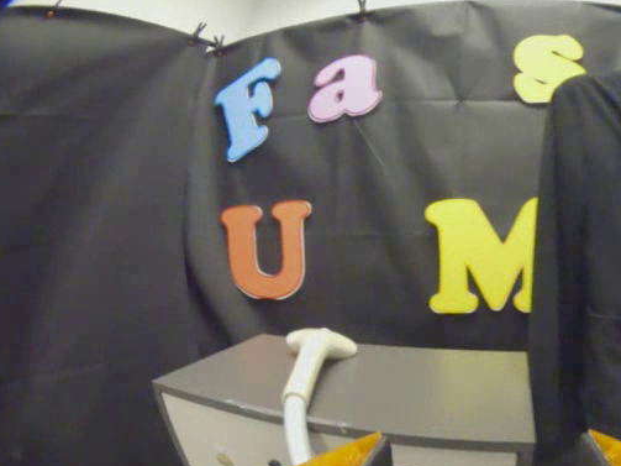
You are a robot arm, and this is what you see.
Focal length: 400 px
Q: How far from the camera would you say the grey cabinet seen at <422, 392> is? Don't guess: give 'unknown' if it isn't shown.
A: From where the picture was taken, the grey cabinet seen at <422, 392> is about 17.8 in away.
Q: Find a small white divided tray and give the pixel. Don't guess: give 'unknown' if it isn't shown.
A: unknown
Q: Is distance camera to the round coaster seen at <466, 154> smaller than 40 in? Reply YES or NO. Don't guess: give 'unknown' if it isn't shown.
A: unknown
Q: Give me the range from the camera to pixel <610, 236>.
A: In this image, the depth of pixel <610, 236> is roughly 13.2 in.
